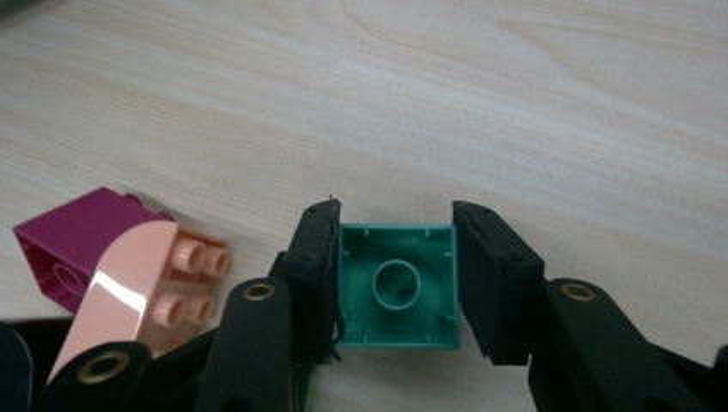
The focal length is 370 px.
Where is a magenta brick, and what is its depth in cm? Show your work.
Location: (59, 236)
Edges: (36, 279), (123, 196)
Size in pixels = √((123 − 36)² + (279 − 196)²) = 120 px
Real size ≈ 3.8 cm
Depth = focal length × real size ÷ size in pixels = 370 × 3.8 ÷ 120 = 11.7 cm
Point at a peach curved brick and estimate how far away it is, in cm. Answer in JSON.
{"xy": [136, 290], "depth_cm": 10.1}
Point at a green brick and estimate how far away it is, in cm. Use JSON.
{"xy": [395, 297], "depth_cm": 9.3}
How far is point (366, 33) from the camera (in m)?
0.153
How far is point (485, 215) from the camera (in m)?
0.090
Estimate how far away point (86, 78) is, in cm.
16.2
